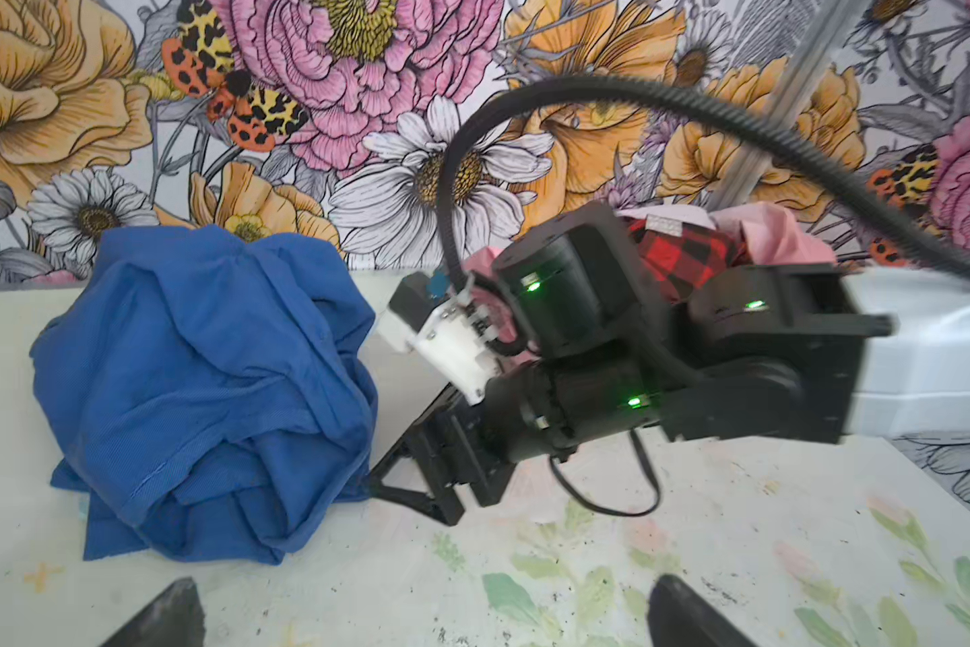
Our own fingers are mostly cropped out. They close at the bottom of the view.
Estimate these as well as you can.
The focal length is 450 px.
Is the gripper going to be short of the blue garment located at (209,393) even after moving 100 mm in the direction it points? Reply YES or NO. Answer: YES
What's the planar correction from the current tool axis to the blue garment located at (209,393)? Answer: 155 mm to the left, then 86 mm down
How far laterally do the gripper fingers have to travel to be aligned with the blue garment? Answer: 155 mm to the left
